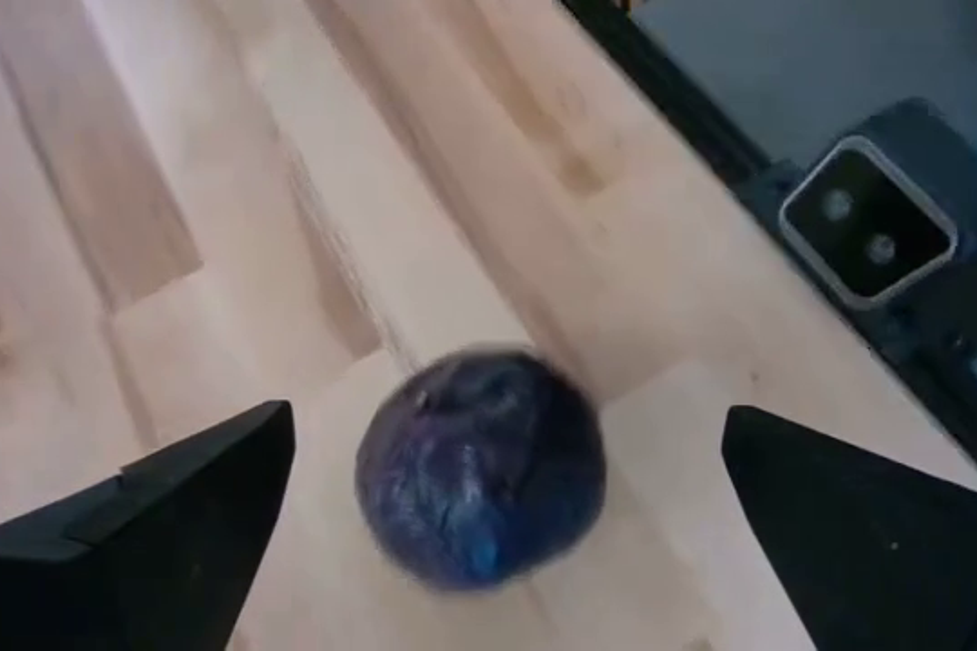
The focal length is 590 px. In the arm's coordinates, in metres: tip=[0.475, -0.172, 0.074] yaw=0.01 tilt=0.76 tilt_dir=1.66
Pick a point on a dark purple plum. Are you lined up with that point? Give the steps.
Dark purple plum: at (480, 472)
Where the gripper would land if it went straight down: (522, 457)
Offset right in the image ≈ -0.009 m
Offset up in the image ≈ -0.003 m
Image right, in the arm's axes = (cos(yaw), sin(yaw)) = (cos(0.01), sin(0.01)) = (1.000, 0.010)
Image up, in the arm's axes = (-sin(yaw), cos(yaw)) = (-0.010, 1.000)
Move = offset right · image right + offset up · image up = -0.009 · (1.000, 0.010) + (-0.003) · (-0.010, 1.000) = (-0.009, -0.003) m
Target = tip + move = (0.475, -0.172) + (-0.009, -0.003) = (0.466, -0.175) m
Distance to move = √((-0.009)² + (-0.003)²) = 0.009 m
Lined up (within 0.02 m)? 0.009 < 0.02, so yes
